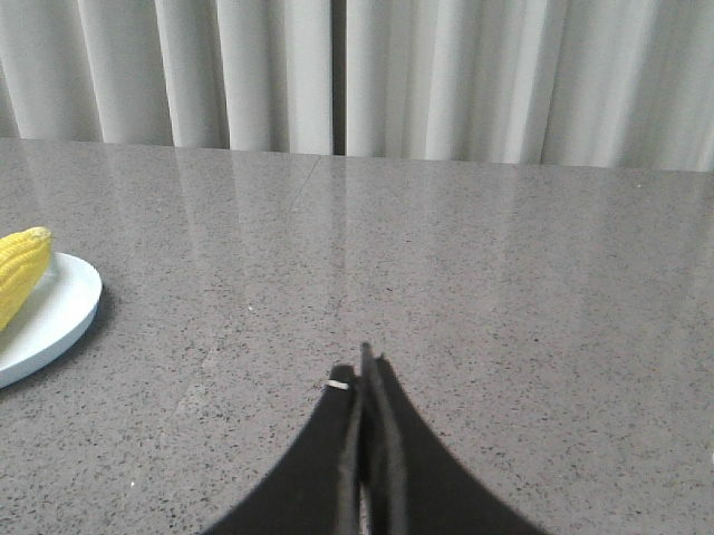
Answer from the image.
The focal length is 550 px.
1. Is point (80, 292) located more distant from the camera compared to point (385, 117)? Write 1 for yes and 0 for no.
0
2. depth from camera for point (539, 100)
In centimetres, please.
72.8 centimetres
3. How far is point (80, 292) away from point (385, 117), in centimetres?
49.5 centimetres
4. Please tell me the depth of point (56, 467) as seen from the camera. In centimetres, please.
30.5 centimetres
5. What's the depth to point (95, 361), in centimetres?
38.4 centimetres
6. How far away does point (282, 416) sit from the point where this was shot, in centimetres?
34.0 centimetres
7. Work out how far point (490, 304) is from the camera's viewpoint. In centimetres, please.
45.3 centimetres
